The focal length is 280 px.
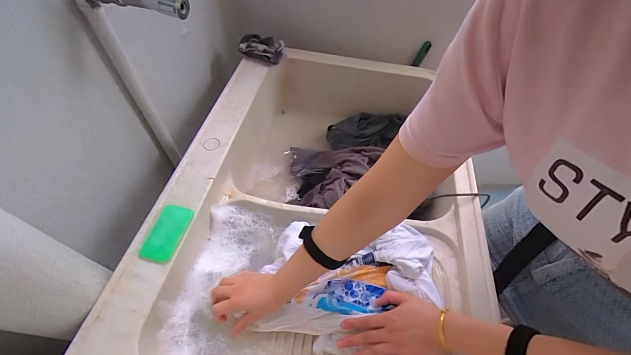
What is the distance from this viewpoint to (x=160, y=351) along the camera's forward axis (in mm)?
433

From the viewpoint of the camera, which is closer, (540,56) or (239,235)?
(540,56)

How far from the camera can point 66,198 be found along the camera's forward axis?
47.9 cm

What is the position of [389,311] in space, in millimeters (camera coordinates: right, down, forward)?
(120, 217, 451)

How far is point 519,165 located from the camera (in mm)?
245

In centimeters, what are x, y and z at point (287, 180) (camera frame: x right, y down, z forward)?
(-7.7, 0.7, 76.5)

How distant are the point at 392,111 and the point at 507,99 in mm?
704

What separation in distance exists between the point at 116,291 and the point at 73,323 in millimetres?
58

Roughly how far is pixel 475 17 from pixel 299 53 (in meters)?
0.643

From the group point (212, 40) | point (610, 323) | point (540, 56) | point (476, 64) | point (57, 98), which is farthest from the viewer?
point (212, 40)

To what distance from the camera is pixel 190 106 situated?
719mm

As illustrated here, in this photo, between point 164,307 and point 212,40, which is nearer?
point 164,307

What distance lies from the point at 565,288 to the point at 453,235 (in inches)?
6.66

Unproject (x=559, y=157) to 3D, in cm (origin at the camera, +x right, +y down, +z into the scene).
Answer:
(18.1, -1.5, 20.7)

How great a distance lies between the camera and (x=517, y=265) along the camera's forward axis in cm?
45.8

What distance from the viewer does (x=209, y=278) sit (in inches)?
20.21

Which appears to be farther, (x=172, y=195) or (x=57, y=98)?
(x=172, y=195)

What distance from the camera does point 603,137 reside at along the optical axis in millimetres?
178

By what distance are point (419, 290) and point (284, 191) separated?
406 millimetres

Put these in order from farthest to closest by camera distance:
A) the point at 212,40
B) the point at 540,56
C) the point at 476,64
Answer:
the point at 212,40 > the point at 476,64 > the point at 540,56

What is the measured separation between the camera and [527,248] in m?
0.441

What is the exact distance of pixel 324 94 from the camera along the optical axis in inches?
34.56

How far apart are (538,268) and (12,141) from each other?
78.6 cm
